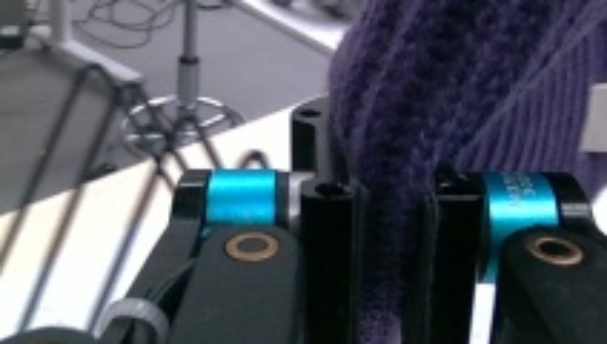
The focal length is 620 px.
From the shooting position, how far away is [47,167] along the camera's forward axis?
62.58 inches

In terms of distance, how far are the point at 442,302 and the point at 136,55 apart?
88.30 inches

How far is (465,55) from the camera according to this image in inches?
3.12

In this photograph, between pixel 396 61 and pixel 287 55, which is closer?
pixel 396 61

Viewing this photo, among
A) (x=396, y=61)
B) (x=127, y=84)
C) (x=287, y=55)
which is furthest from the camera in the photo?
(x=287, y=55)

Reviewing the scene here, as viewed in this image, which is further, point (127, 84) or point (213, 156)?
point (127, 84)

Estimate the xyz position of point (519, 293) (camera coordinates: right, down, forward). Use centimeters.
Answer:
(2.4, 1.3, 7.1)

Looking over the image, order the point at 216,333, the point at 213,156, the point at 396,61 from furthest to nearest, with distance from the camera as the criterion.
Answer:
the point at 213,156 > the point at 396,61 > the point at 216,333

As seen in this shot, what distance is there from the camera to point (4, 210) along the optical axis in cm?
143.6

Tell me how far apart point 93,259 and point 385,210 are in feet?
1.157

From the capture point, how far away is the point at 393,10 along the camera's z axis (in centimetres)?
8.2

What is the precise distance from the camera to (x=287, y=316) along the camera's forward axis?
0.207ft

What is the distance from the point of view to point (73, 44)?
6.636ft

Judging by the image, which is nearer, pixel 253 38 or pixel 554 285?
pixel 554 285

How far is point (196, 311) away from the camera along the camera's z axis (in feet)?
0.210

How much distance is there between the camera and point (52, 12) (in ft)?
6.451

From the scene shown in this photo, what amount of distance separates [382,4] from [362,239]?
3.4 cm

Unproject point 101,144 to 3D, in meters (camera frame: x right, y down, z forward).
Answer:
(-0.552, -0.076, 1.700)

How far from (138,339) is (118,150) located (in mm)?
1702

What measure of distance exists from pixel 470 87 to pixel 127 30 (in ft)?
8.087

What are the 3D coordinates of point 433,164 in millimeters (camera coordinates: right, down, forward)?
(18, -1, 87)

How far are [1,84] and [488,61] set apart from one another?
6.803 feet

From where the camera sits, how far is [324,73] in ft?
7.461
